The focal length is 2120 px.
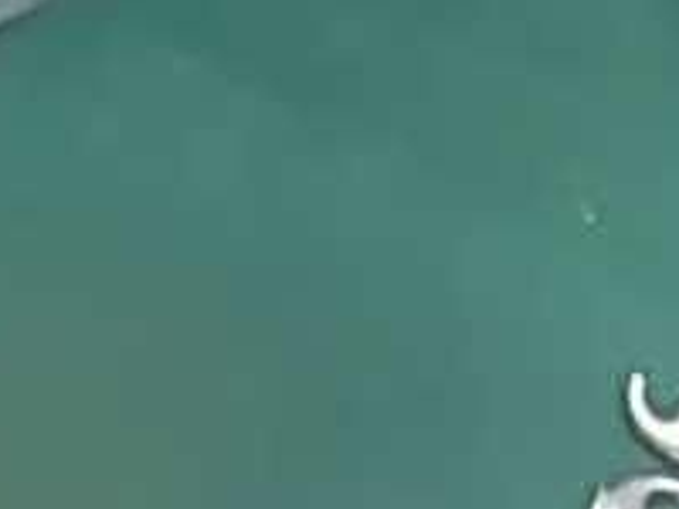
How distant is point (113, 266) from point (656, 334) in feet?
0.252

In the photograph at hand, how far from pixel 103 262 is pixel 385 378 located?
0.043 metres

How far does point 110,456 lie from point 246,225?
38mm

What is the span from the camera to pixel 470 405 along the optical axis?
295mm

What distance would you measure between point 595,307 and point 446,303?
0.068ft

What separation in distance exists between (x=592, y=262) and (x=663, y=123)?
0.024 m

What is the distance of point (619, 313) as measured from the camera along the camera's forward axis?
0.297 metres

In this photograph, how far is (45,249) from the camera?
301mm

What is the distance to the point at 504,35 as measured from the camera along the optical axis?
311mm

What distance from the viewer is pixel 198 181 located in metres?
0.305

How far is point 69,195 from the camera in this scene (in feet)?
0.995

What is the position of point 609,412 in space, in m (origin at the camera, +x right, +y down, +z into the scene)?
(0.037, 0.022, 0.293)

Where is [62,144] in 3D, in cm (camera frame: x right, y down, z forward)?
(-4.0, -1.6, 30.5)

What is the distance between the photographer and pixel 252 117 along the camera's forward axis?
1.006 feet

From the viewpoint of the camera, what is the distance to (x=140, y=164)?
30.5 centimetres

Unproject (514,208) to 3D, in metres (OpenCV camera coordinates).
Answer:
(0.025, -0.007, 0.304)

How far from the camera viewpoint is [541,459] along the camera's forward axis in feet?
0.957

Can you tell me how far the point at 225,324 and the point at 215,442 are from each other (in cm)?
1.7
